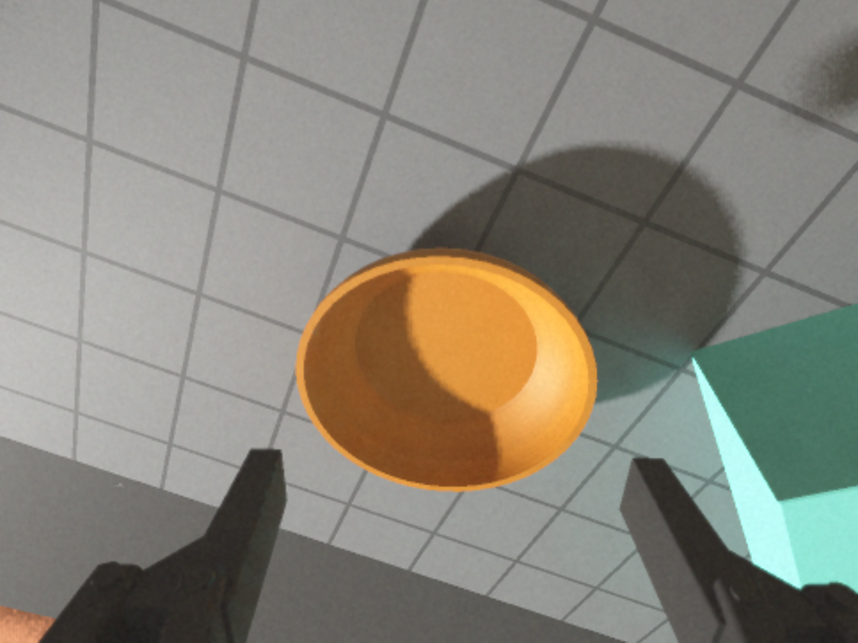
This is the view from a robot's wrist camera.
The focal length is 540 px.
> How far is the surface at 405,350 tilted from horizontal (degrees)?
0°
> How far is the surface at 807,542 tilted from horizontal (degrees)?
0°
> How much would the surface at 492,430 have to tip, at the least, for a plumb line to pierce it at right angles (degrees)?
41°
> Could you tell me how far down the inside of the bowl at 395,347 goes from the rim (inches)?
0.8 in
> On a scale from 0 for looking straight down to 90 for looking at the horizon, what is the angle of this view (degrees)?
33°
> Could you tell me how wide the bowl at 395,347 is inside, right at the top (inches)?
3.5 in
